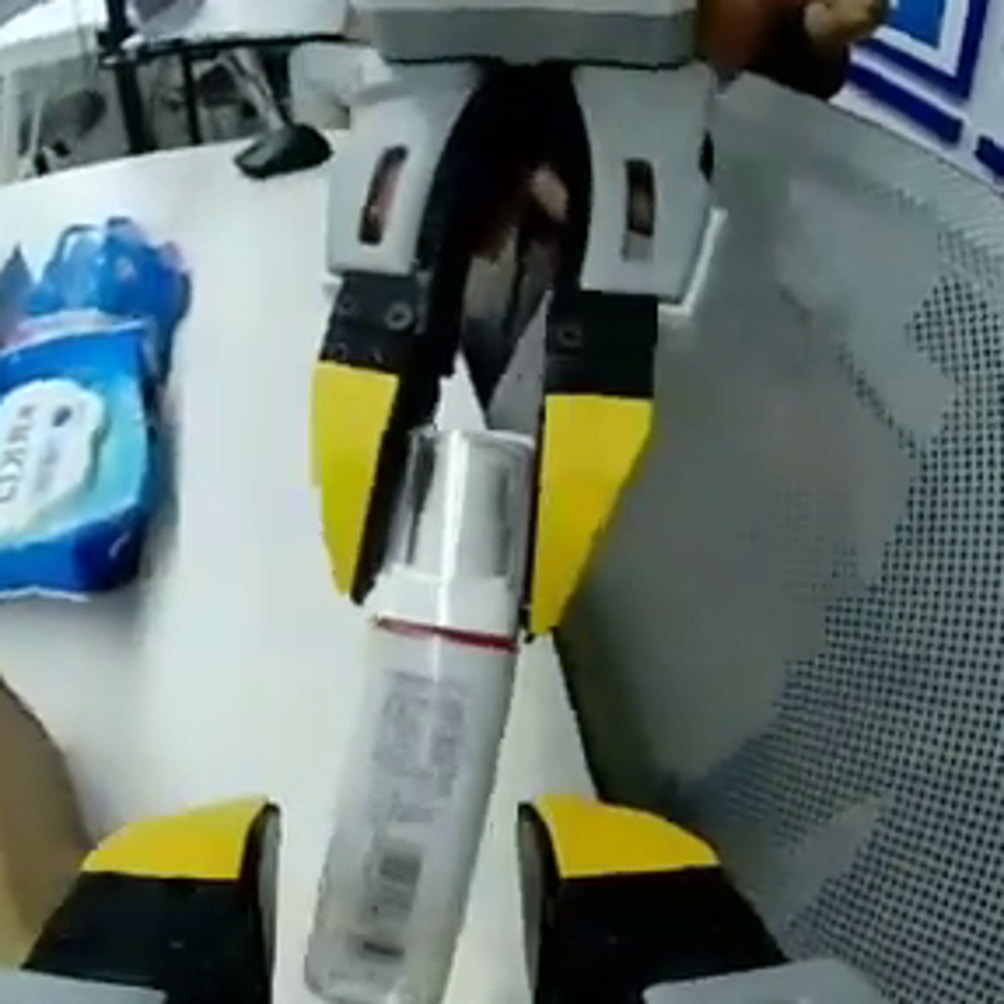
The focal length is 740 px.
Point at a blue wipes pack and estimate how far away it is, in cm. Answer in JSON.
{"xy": [47, 495], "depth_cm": 31.7}
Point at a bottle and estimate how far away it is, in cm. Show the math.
Position in the image: (442, 599)
Edges: (361, 710), (503, 733)
Size in the image = √((503 − 361)² + (733 − 710)²) = 144 px
True size ≈ 2.6 cm
Depth = focal length × true size / size in the image = 740 × 2.6 / 144 = 13.4 cm
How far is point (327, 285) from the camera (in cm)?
50.0
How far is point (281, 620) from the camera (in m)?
0.31
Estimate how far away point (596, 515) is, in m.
0.13
